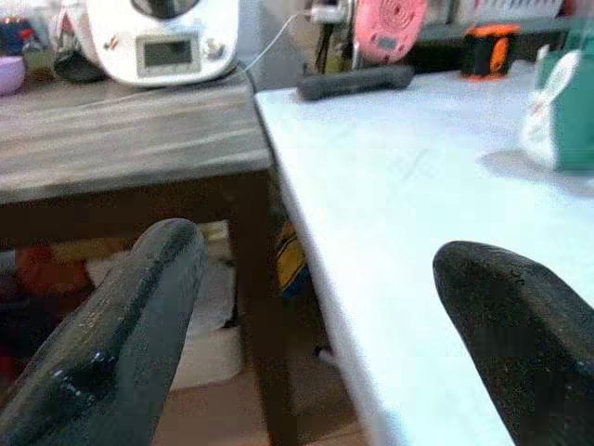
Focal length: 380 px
Q1. Depth reading at pixel (422, 374)? Round it.
A1. 0.18 m

Q2. Which of pixel (155, 37) or pixel (316, 433) is the shorter distance from the camera?
A2. Pixel (155, 37)

Q3. Camera-to-pixel (411, 74) range? Round it.
A3. 0.64 m

Q4. the depth at pixel (133, 56)? Round it.
A4. 0.71 m

Q5. Please report the distance between the lens and pixel (222, 353). Round it.
A5. 0.92 m

Q6. depth from camera for pixel (513, 328)
Round it.
A6. 0.07 m

Q7. I'm wondering how far pixel (422, 374) is from pixel (513, 328). Round it.
A7. 0.12 m

Q8. What is the distance between pixel (316, 433) and pixel (155, 37), measured point to point? Round it.
A8. 0.90 m

